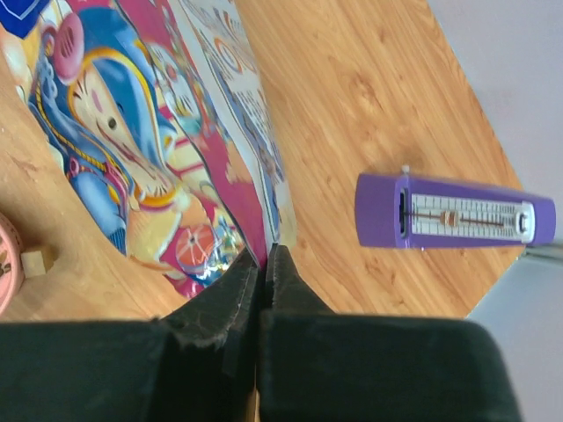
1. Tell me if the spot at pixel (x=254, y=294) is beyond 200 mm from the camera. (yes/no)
No.
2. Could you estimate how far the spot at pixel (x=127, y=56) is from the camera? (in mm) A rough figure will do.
Around 158 mm.
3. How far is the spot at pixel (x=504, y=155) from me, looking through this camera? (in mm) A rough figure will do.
Around 569 mm.
